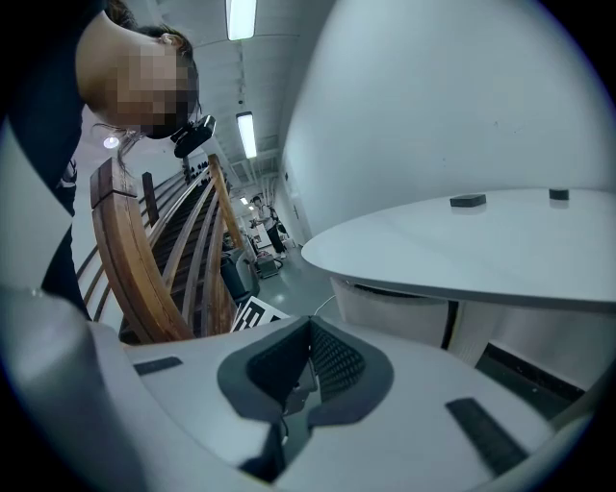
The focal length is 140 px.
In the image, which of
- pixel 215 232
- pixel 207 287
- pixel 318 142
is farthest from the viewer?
pixel 215 232

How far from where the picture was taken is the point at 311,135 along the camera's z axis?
52.73 inches

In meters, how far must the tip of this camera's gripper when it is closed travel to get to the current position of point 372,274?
0.071

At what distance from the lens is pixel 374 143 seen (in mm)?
707

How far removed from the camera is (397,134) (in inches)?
21.44

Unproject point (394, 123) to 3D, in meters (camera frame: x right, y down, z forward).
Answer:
(0.406, -0.591, 0.532)

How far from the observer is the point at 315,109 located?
106.2cm

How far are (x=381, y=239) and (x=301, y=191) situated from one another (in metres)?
2.362

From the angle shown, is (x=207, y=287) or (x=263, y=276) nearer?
(x=207, y=287)

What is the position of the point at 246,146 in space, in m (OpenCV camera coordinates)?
(-1.057, -1.611, 2.025)

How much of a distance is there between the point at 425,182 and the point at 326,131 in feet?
3.186

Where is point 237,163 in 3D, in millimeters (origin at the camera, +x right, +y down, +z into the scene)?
(-1577, -1719, 2691)

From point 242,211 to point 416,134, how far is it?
13.750ft

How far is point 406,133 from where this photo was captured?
19.76 inches

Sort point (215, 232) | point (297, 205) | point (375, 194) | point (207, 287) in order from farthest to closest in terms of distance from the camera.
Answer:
point (297, 205)
point (215, 232)
point (207, 287)
point (375, 194)

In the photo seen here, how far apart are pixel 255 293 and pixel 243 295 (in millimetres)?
291

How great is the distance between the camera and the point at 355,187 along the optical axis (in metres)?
1.055

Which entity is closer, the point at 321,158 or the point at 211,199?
the point at 321,158

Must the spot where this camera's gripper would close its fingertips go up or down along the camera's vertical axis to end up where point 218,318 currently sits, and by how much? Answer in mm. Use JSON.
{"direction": "down", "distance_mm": 540}

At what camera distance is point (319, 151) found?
1.341 meters

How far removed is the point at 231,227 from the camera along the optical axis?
7.185 feet

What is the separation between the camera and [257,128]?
2018mm

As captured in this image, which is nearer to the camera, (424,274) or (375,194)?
(424,274)

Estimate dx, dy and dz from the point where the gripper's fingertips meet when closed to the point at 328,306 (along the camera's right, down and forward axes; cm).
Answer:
(18.6, 57.8, 129.7)

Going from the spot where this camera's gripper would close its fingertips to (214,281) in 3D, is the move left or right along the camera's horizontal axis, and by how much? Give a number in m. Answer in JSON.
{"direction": "left", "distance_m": 0.867}

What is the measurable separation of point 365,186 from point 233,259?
1.562 metres

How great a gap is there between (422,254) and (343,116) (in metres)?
1.154
